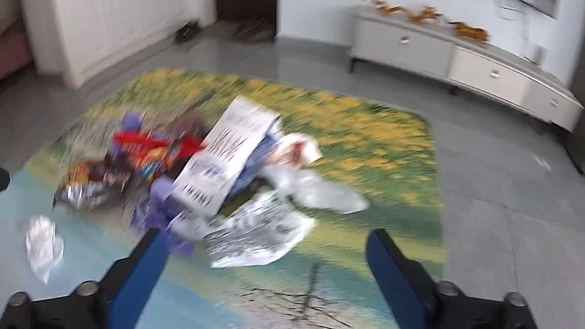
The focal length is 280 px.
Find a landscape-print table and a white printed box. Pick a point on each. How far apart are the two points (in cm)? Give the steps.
Landscape-print table: at (317, 315), depth ≈ 19.8 cm
White printed box: at (226, 154), depth ≈ 27.7 cm
Offset across the image ≈ 15.5 cm
Depth offset = 27.7 - 19.8 = 7.9 cm
Distance = √(offset across the image² + depth offset²) = √(15.5² + 7.9²) = 17.4 cm
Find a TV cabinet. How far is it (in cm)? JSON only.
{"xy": [465, 68], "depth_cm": 130.6}
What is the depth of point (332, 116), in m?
0.425
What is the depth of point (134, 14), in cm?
192.4
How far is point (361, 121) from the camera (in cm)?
41.7
